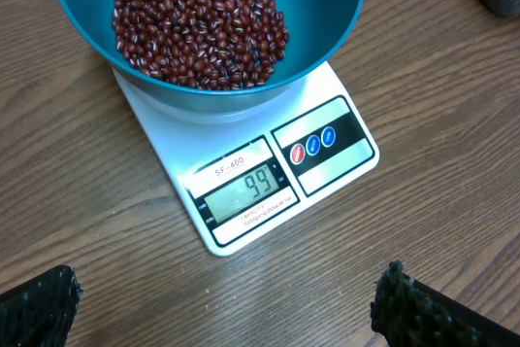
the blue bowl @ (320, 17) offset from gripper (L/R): Right: 5.9cm
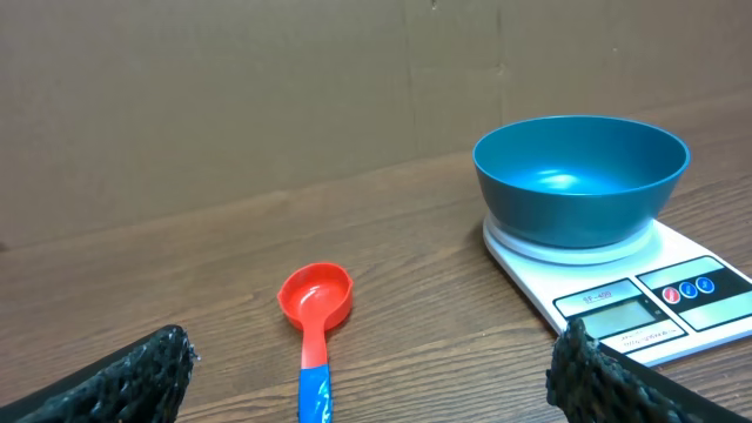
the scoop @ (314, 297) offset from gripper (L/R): Left: 5.7cm
